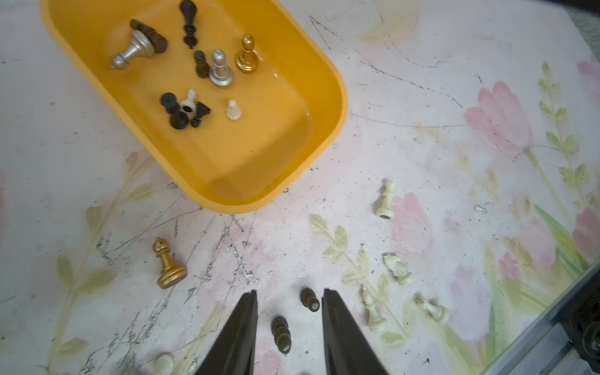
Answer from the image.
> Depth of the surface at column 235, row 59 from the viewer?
0.249 m.
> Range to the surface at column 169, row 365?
0.199 m.
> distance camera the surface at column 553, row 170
0.335 m.
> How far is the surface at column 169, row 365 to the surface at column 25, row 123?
0.246 m.
